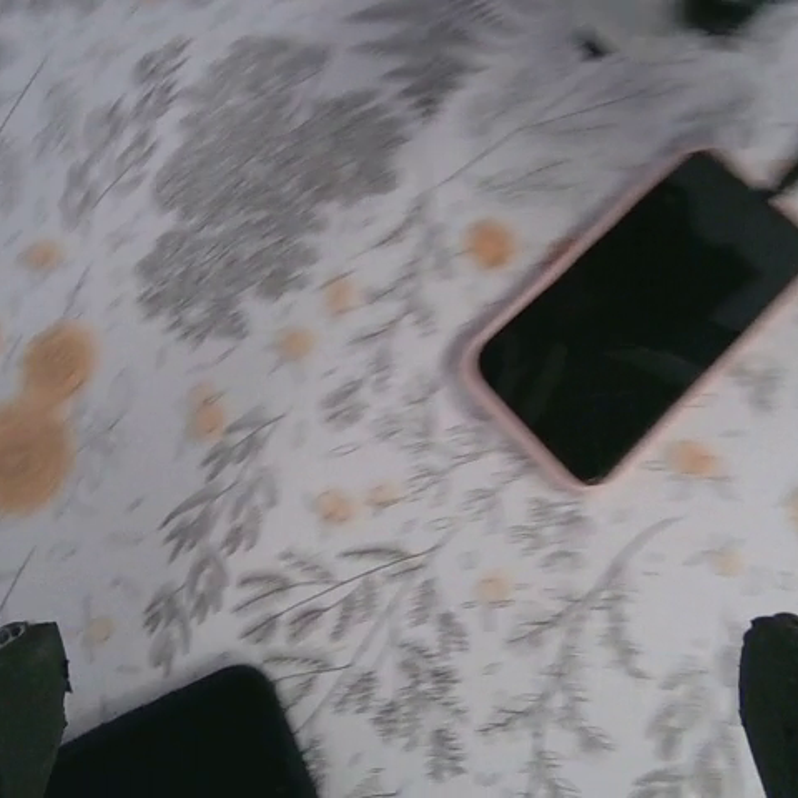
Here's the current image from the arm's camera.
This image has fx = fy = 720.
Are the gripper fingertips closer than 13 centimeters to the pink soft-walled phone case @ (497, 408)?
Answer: nope
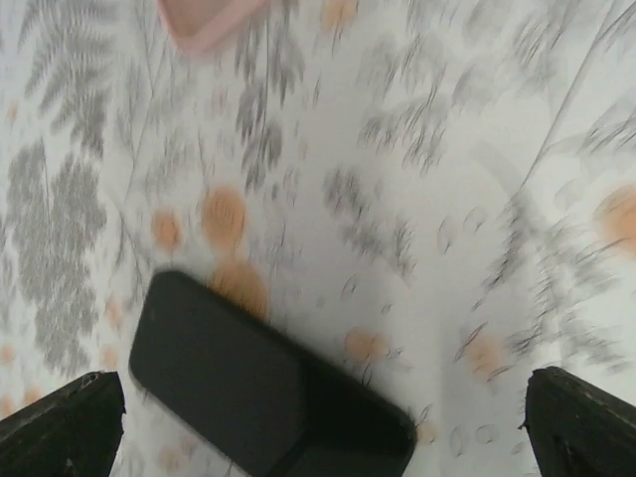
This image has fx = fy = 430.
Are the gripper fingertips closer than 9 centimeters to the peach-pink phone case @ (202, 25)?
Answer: nope
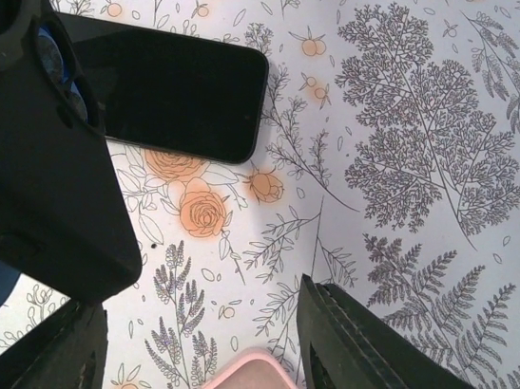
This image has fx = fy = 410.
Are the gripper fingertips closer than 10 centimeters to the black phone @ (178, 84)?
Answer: nope
